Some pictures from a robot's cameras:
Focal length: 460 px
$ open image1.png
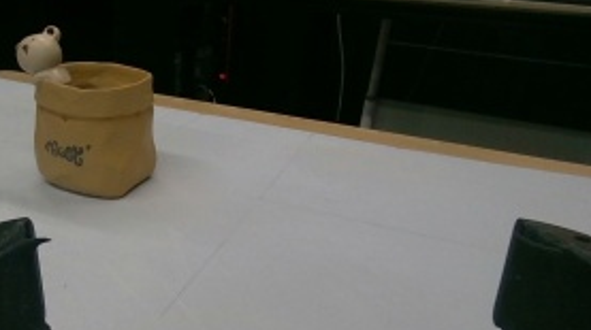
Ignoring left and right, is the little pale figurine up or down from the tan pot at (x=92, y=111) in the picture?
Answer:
up
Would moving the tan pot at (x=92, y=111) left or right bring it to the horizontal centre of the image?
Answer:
right
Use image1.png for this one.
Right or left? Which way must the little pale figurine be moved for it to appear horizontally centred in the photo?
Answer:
right
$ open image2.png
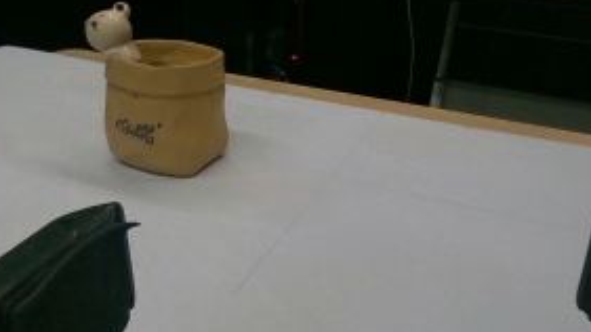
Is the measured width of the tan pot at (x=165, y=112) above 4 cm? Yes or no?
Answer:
yes
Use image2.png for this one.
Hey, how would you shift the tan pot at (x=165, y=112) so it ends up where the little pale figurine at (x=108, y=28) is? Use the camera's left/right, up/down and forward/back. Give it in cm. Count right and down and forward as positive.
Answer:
(-3.2, -5.0, -1.0)
